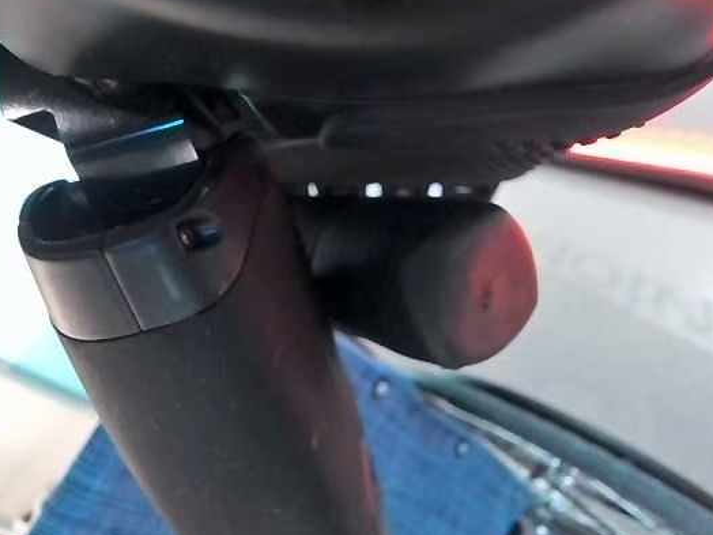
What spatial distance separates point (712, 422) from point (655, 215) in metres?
0.433

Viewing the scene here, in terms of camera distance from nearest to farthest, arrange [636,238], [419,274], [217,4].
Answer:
[217,4] < [419,274] < [636,238]

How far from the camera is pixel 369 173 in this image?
6.6 centimetres

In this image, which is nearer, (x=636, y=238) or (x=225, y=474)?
(x=225, y=474)

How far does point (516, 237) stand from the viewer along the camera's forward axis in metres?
0.073

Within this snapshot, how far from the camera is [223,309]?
5.5 cm

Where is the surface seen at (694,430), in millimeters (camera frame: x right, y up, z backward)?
(493, -238, -577)

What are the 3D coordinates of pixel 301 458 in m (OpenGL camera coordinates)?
(-0.009, -0.031, -0.065)

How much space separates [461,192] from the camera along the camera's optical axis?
72 mm

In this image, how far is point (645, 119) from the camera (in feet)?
0.188

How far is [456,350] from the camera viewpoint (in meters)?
0.069

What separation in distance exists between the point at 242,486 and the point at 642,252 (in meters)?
0.946

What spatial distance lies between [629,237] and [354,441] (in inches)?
37.84

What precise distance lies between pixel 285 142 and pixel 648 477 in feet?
1.215

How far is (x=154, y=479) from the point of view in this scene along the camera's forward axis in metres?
0.063

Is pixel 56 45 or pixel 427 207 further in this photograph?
pixel 427 207

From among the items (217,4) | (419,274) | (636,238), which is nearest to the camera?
(217,4)

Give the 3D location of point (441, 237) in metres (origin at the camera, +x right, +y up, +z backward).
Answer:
(0.014, 0.005, -0.068)

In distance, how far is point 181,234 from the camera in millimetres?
52

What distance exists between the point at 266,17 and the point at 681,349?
831 millimetres

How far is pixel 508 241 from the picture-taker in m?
0.072

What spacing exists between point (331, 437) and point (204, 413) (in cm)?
2.2
